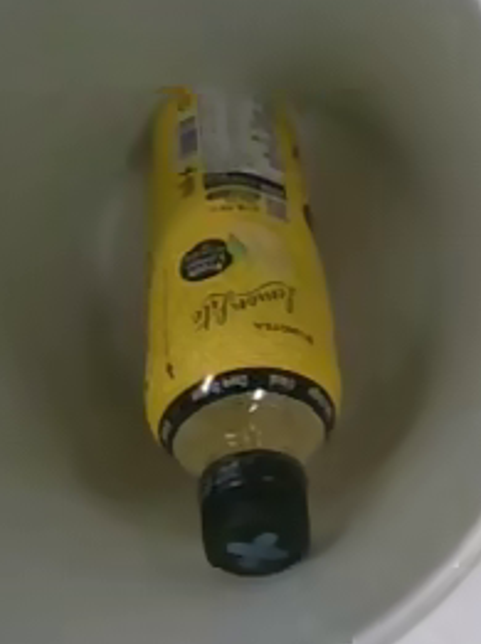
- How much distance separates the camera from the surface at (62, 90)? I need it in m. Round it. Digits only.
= 0.34
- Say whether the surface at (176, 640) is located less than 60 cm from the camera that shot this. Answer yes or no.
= yes
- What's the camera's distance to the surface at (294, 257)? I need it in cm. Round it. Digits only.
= 33
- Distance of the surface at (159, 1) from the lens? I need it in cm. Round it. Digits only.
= 31
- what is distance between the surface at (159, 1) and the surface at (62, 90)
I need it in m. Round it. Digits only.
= 0.05
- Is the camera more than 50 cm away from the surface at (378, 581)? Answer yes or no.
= no
